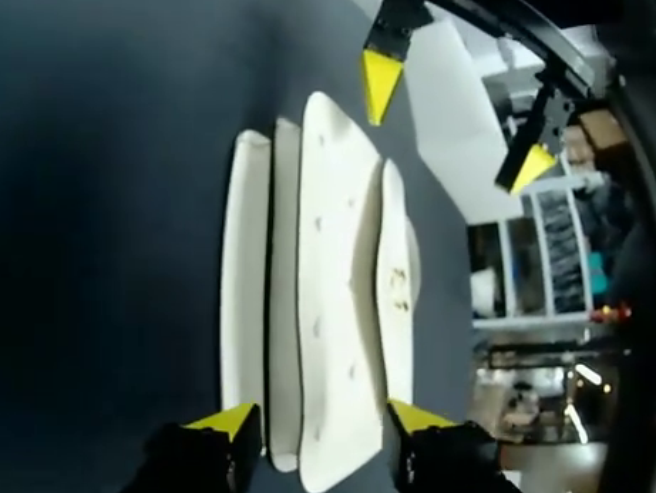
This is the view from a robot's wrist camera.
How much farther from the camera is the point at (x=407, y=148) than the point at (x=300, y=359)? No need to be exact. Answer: approximately 31 cm
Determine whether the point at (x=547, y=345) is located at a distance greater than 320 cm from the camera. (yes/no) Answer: no
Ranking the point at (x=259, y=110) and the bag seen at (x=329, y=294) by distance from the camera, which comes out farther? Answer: the point at (x=259, y=110)
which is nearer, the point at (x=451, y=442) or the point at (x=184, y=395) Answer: the point at (x=451, y=442)
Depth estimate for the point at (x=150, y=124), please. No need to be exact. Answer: approximately 13 cm
